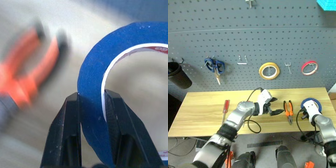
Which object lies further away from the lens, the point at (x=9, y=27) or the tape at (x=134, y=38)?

the point at (x=9, y=27)

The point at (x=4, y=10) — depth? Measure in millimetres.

183 mm

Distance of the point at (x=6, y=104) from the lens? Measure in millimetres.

130 mm

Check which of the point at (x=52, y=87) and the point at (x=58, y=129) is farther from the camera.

the point at (x=52, y=87)

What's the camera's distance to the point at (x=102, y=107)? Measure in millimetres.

94 mm

